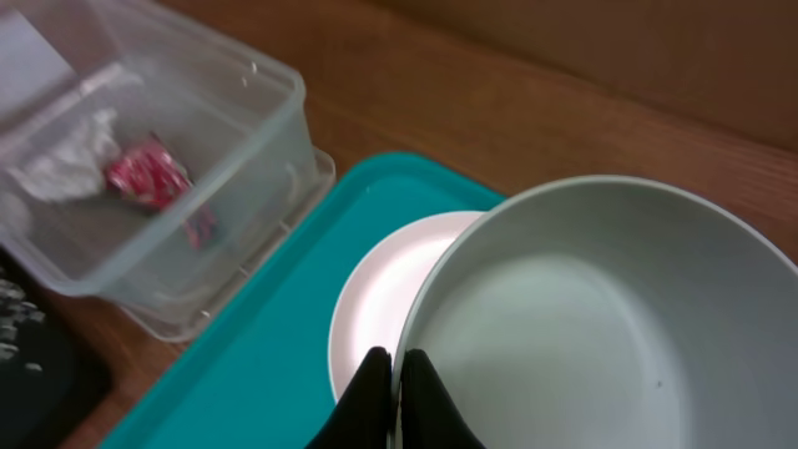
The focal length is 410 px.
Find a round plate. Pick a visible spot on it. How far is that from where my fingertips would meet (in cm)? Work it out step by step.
Where the fingertips would meet: at (394, 371), depth ~ 9.5 cm
Round plate: at (389, 275), depth ~ 29.1 cm
Ahead = object depth - fingertip depth = 29.1 - 9.5 = 19.6 cm
Right of the fingertips ~ -0.4 cm
Down from the fingertips ~ 0.3 cm
Total distance = sqrt(ahead**2 + right**2 + down**2) = sqrt(19.6**2 + (-0.4)**2 + 0.3**2) = 19.6 cm
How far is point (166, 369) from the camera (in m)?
0.28
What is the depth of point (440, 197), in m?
0.33
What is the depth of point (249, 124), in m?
0.38
